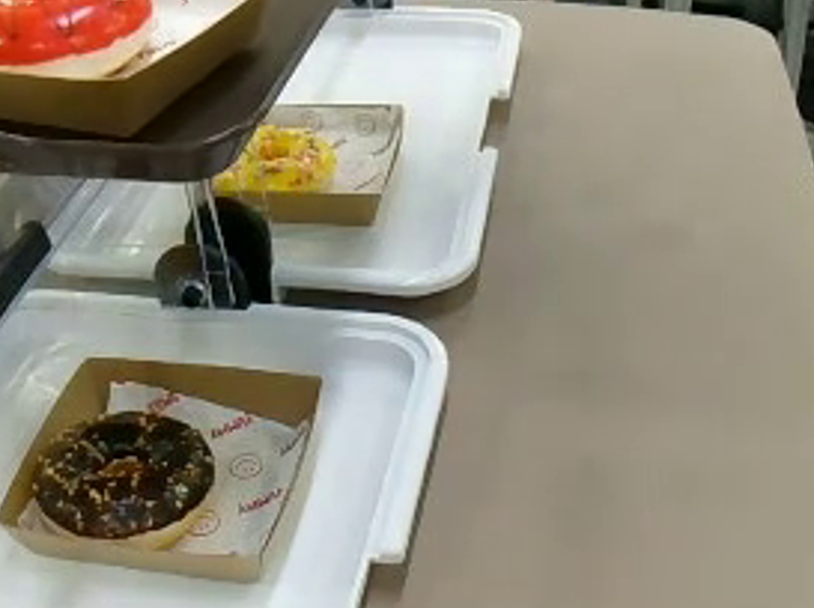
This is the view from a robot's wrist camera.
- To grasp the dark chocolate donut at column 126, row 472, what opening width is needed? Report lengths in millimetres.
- About 90 millimetres, judging by the image.
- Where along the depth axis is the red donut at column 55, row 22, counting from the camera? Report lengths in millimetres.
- 465 millimetres or so.
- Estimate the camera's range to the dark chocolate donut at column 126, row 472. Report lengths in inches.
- About 21.3 inches.
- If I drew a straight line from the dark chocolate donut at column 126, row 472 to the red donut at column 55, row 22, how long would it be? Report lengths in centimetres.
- It comes to 22.5 centimetres.
